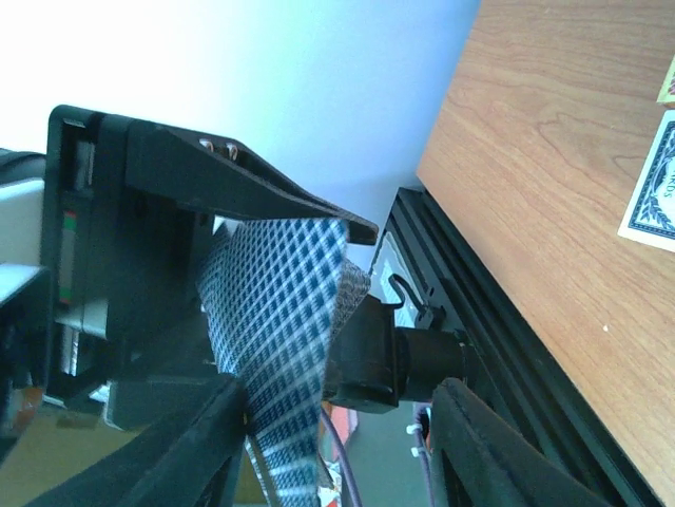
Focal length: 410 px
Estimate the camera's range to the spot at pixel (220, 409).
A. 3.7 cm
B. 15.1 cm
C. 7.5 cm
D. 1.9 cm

C

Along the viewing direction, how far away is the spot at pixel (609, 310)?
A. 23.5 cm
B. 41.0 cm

A

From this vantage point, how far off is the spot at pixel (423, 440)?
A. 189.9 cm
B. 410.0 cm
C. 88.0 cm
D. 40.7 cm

D

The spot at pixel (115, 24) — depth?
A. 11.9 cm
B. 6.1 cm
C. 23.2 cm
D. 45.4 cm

D

